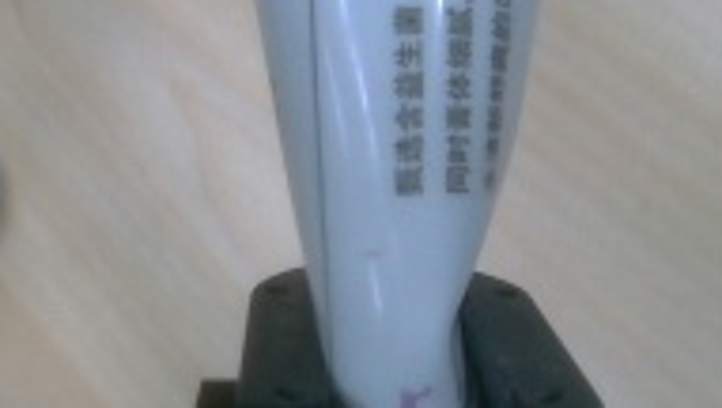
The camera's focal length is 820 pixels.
Q: What depth does the camera see the tube near [395, 187] at? (in cm)
A: 7.7 centimeters.
Q: Given the spot at [686, 379] and the spot at [553, 81], return the one farther from the camera.
A: The spot at [553, 81].
Q: How much more distant than the spot at [353, 349] is the spot at [652, 100]? (in cm)
A: 14.5 centimeters.
Q: how much further back is the spot at [217, 5] compared to the spot at [51, 311]
(in cm)
A: 3.7 centimeters.
Q: how far between the spot at [217, 5] and the tube near [395, 187]
(in cm)
A: 17.8 centimeters.
Q: Tell me the distance from the viewpoint to the spot at [115, 251]. (in cm)
A: 20.9 centimeters.
